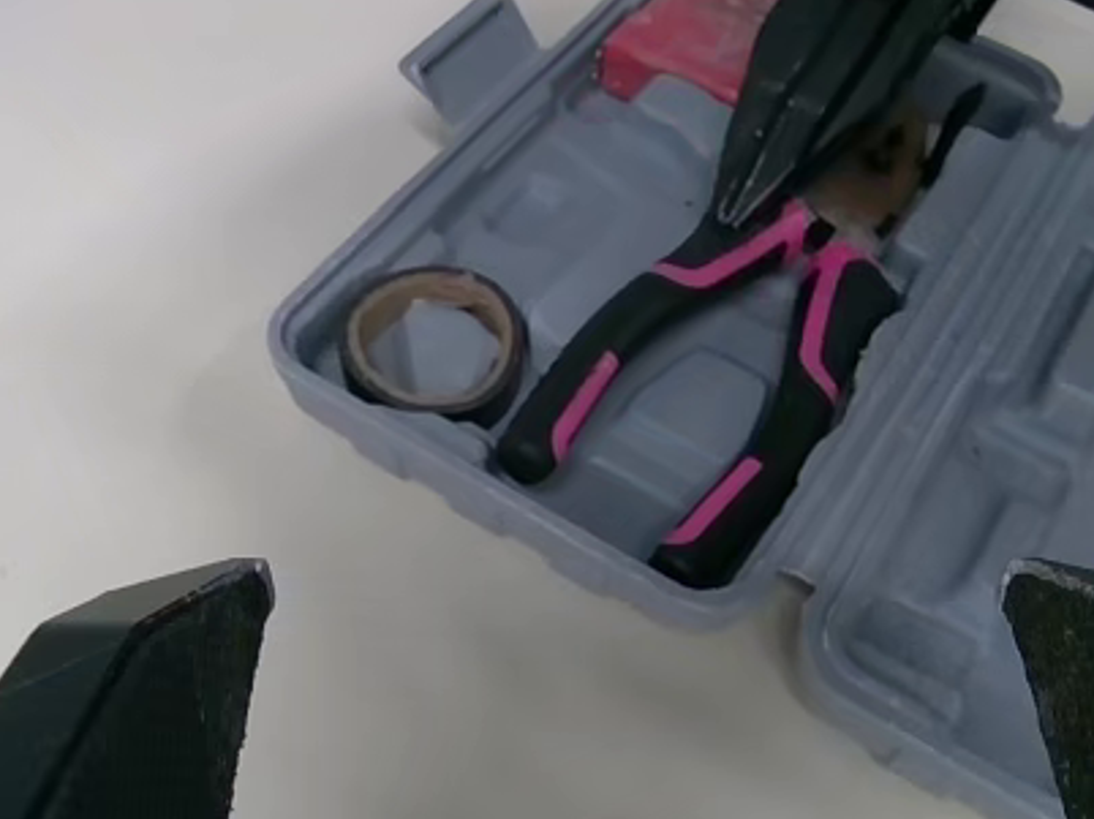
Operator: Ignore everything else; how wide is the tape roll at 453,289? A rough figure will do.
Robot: 4 centimetres
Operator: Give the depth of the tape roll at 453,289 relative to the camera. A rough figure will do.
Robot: 25 centimetres
